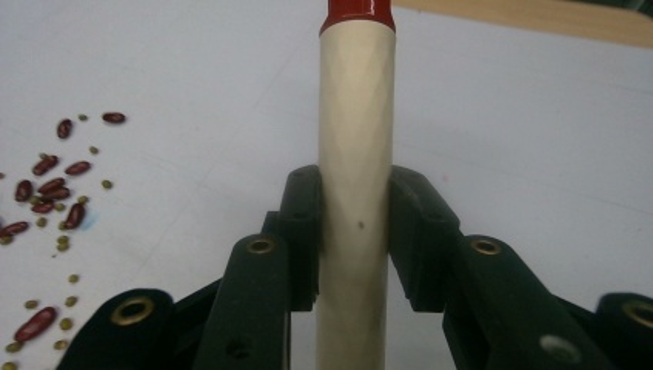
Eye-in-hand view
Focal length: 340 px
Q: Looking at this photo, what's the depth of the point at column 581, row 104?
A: The point at column 581, row 104 sits about 229 mm away.
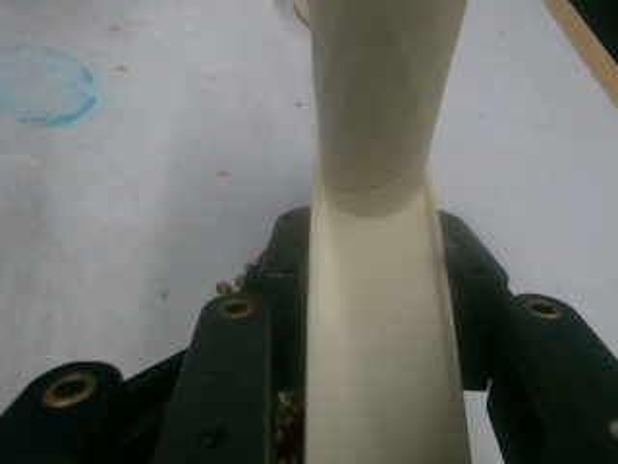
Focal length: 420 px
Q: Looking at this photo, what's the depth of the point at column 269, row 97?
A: The point at column 269, row 97 sits about 215 mm away.
